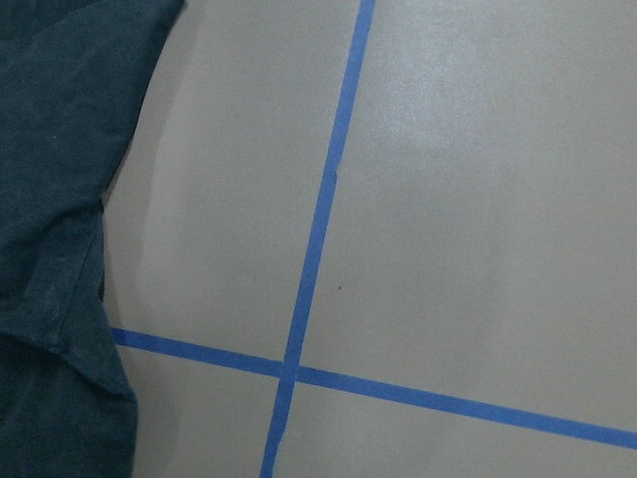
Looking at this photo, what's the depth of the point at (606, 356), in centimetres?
roughly 28.8 centimetres
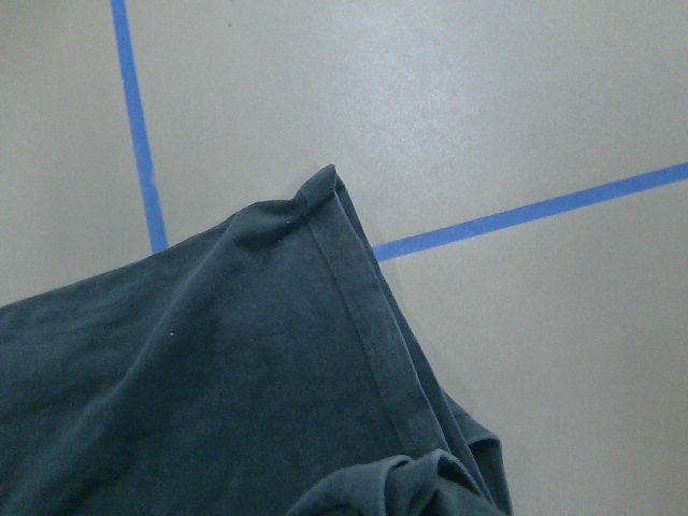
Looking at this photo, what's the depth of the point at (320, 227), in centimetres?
roughly 29.5 centimetres
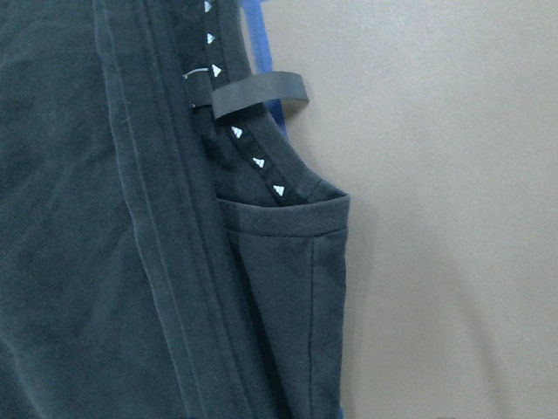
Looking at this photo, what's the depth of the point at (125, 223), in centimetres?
roughly 21.6 centimetres
